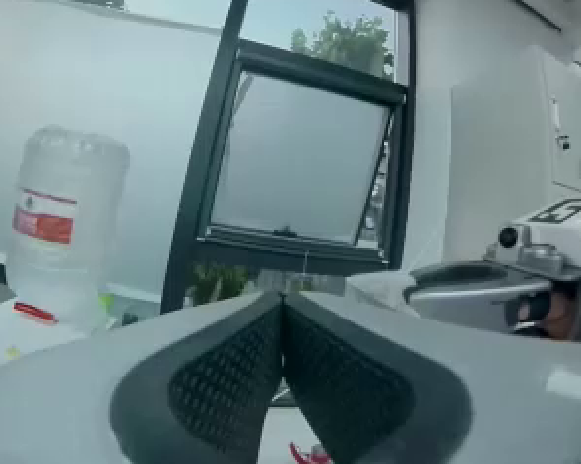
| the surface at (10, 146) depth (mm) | 977 |
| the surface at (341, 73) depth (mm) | 1243 |
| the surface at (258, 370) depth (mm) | 99 |
